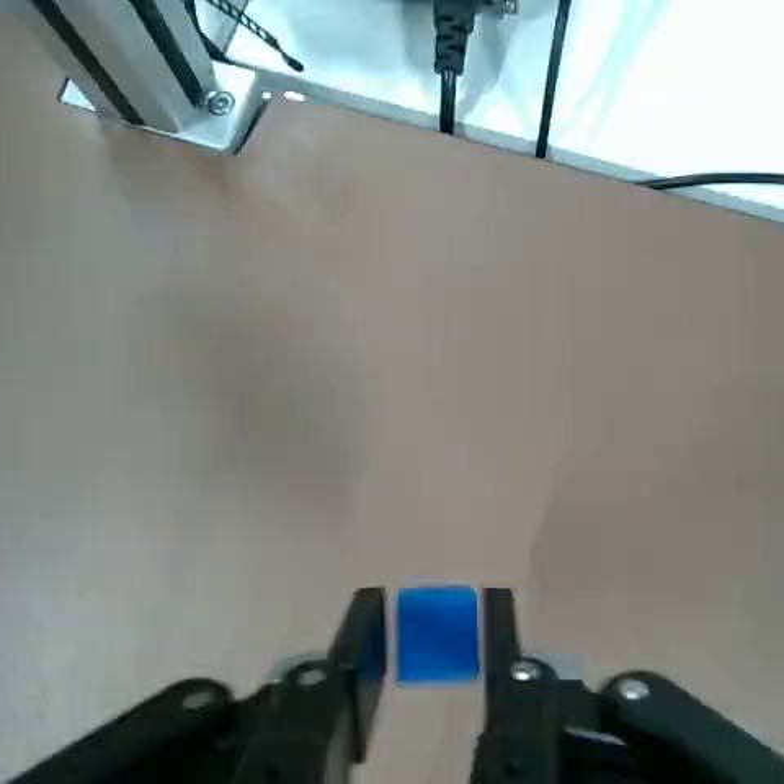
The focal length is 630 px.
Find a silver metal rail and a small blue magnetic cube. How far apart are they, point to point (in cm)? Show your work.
Silver metal rail: pixel (146, 74), depth ≈ 23.3 cm
Small blue magnetic cube: pixel (435, 631), depth ≈ 14.6 cm
Offset across the image ≈ 20.7 cm
Depth offset = 23.3 - 14.6 = 8.7 cm
Straight-line distance = √(offset across the image² + depth offset²) = √(20.7² + 8.7²) = 22.5 cm
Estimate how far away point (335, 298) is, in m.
0.25
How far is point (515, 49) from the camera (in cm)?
29.7
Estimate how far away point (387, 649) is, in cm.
15.1
